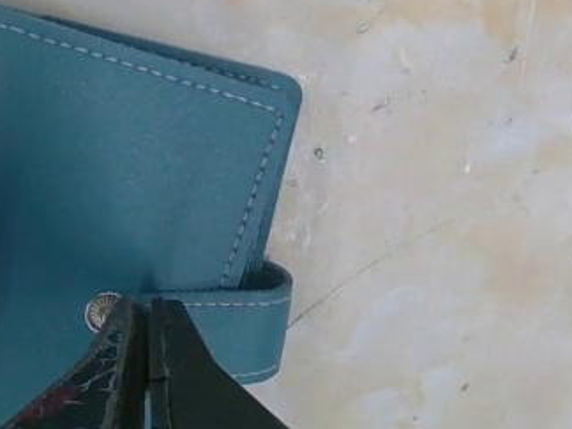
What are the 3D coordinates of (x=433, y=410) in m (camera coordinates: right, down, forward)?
(0.036, 0.049, 0.199)

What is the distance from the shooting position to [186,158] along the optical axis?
149 millimetres

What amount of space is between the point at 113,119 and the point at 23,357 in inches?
2.03

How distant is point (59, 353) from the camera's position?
5.92 inches

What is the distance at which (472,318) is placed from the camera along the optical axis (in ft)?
0.643

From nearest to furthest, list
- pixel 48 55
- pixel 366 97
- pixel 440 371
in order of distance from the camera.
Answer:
1. pixel 48 55
2. pixel 366 97
3. pixel 440 371

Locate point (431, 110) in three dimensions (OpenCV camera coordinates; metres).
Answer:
(0.032, -0.024, 0.181)

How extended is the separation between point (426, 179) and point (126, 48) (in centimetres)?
7.8

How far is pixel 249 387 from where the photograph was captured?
7.22 inches

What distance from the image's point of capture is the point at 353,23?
0.171 metres

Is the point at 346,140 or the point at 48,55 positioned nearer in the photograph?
the point at 48,55

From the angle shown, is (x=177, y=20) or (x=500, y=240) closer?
(x=177, y=20)

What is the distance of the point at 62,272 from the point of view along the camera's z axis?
148 millimetres

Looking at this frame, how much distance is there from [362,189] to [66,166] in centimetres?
7.0

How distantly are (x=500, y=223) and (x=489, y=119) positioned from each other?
2.5 centimetres

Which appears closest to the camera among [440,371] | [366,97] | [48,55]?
[48,55]

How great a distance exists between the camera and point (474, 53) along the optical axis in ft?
0.593

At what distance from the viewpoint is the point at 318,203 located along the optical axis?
0.583 ft

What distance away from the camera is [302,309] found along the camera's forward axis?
7.18 inches

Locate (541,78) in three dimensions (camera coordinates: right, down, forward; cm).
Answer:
(5.8, -3.2, 18.7)

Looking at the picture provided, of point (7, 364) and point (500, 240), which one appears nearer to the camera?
point (7, 364)

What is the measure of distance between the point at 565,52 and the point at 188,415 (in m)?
0.139

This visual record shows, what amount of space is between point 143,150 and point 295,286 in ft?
0.177
